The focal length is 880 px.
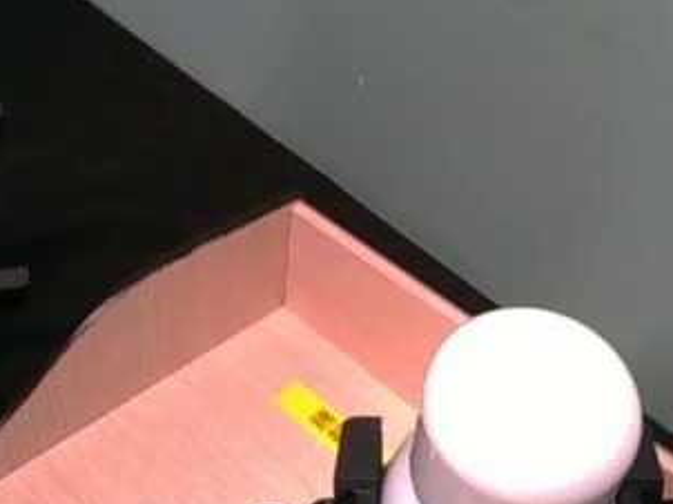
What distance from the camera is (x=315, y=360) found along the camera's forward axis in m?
0.357

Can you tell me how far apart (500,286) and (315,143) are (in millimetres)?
170

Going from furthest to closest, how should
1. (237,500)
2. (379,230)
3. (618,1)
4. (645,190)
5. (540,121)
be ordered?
(379,230), (540,121), (645,190), (618,1), (237,500)

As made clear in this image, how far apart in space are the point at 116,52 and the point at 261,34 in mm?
153

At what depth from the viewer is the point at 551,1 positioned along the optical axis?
1.361 ft

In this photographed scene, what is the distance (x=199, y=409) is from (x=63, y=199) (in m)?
0.265

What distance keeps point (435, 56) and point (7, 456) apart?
301 mm

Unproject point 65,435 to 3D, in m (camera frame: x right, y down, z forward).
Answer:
(-0.091, 0.062, 0.320)

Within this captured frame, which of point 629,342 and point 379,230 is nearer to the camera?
point 629,342

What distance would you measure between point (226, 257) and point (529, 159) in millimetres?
203

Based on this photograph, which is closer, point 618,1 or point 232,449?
point 232,449

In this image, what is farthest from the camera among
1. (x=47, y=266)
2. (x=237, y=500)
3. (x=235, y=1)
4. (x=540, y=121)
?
(x=235, y=1)

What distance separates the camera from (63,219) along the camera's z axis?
541 millimetres

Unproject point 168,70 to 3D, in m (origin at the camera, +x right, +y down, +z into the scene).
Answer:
(-0.127, -0.140, 0.686)

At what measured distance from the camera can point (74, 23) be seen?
72.8 cm

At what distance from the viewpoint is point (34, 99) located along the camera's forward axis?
640 millimetres

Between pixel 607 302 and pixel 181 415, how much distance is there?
24.3 centimetres

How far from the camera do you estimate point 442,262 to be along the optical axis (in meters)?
0.555

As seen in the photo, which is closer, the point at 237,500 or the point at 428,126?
the point at 237,500

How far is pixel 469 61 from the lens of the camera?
1.549 ft

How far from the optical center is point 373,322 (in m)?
0.338

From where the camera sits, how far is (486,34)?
45.4cm

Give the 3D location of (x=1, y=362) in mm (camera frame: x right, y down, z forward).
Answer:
(-160, 52, 454)
